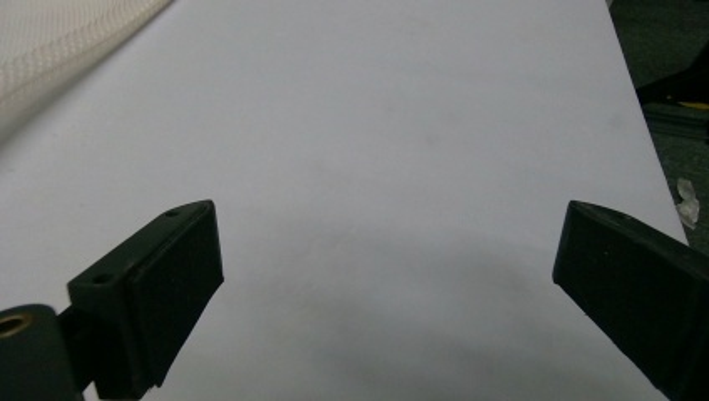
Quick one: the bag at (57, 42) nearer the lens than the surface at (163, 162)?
No
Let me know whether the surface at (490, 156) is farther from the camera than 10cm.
Yes
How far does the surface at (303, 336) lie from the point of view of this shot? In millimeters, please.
The surface at (303, 336) sits about 127mm away.
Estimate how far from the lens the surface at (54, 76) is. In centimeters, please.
22.3cm.
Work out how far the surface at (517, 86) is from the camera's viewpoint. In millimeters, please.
About 200mm.
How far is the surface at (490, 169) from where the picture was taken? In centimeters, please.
16.7cm, roughly.
